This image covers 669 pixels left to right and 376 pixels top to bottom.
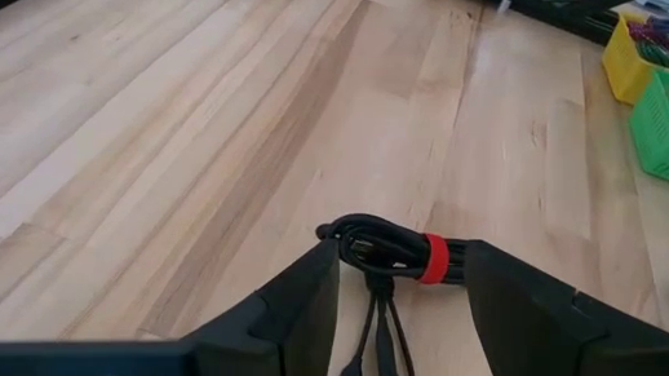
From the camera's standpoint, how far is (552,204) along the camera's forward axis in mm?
341

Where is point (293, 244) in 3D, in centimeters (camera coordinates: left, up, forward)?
(2.6, -3.7, 27.6)

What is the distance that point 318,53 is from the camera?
16.00 inches

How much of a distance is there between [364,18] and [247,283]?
333 mm

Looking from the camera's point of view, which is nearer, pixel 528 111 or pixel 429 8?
pixel 528 111

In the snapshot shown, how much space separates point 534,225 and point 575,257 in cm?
3.9

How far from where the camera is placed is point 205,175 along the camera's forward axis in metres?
0.298

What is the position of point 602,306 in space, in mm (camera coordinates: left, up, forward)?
(-45, -20, 66)

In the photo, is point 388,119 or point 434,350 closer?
point 434,350

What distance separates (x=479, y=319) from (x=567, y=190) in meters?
0.314

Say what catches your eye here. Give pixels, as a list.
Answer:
- red band (435, 260)

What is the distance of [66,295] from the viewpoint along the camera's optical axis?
23.5 centimetres

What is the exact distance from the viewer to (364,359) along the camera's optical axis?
238 millimetres

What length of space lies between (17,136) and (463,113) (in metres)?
0.350

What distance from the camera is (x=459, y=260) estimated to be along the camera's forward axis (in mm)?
260

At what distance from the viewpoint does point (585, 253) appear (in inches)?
12.39

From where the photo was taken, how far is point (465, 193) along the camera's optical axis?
330 millimetres
